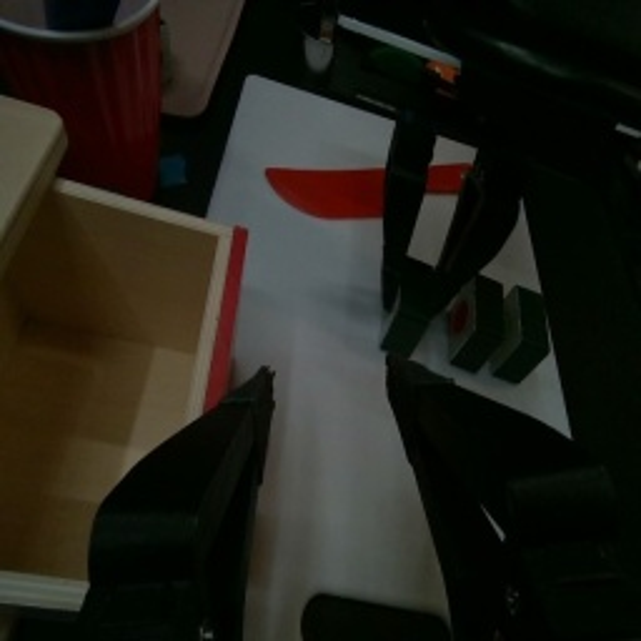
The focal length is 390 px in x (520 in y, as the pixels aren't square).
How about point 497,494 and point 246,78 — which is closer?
point 497,494

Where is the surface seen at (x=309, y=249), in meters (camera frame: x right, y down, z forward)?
(-0.008, -0.042, 0.279)

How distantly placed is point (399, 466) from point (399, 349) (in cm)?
5.8

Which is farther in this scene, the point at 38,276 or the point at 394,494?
the point at 394,494

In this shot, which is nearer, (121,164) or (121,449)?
(121,449)

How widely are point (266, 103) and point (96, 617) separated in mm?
317

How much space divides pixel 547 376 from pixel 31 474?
1.057ft

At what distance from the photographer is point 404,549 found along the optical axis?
0.216 meters

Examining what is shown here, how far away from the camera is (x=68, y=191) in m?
0.152

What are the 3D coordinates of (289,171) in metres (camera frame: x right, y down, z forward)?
(-0.025, -0.092, 0.302)

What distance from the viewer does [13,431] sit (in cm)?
18.8

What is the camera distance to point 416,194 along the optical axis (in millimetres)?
197

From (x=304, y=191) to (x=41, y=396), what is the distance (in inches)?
7.72

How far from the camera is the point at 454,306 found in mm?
276

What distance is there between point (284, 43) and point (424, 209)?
0.182 m

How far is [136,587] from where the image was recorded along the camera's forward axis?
0.226ft

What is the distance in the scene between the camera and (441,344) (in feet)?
0.894

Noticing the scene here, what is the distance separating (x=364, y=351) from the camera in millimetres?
257

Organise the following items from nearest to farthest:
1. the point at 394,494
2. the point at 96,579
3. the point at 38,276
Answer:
the point at 96,579
the point at 38,276
the point at 394,494

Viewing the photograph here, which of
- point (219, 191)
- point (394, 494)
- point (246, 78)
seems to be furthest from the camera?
point (246, 78)

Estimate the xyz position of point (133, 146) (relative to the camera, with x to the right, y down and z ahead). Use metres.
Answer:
(-0.111, -0.081, 0.228)

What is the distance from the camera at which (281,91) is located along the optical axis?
337 millimetres

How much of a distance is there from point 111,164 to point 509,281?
0.292 meters
